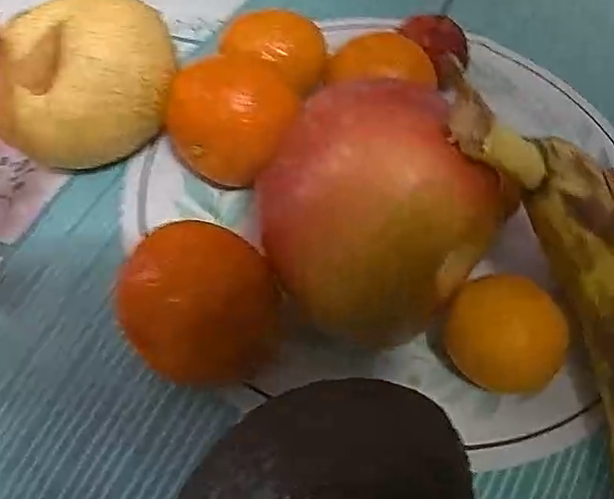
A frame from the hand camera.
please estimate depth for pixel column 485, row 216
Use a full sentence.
Seen from the camera, pixel column 485, row 216 lies at a depth of 130 millimeters.
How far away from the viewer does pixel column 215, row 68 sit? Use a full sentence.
Pixel column 215, row 68 lies at roughly 178 millimeters from the camera.
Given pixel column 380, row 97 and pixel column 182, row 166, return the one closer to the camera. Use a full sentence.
Depth-wise, of pixel column 380, row 97 and pixel column 182, row 166, the nearer is pixel column 380, row 97.
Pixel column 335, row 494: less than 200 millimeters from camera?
yes
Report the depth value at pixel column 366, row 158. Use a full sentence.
The z-distance from the camera to pixel column 366, row 158 is 126 millimeters.
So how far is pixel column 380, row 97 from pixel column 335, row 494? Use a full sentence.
Measured in 3D, the distance from pixel column 380, row 97 to pixel column 335, row 494 is 90 millimeters.
